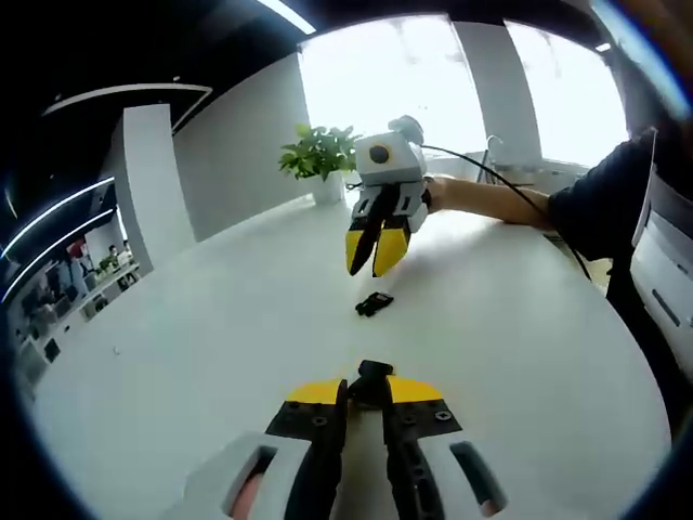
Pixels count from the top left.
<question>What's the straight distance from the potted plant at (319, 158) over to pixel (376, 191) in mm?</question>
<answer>659 mm</answer>
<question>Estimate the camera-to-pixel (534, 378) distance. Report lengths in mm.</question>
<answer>96 mm</answer>
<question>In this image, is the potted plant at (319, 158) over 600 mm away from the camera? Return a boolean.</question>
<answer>true</answer>
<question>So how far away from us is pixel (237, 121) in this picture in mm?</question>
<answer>2125 mm</answer>
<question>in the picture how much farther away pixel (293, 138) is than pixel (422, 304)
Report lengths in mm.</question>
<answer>1951 mm</answer>
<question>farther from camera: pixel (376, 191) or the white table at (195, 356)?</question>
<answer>pixel (376, 191)</answer>
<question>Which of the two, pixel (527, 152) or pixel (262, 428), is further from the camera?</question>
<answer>pixel (527, 152)</answer>
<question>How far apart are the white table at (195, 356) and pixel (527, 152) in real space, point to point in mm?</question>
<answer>2621 mm</answer>
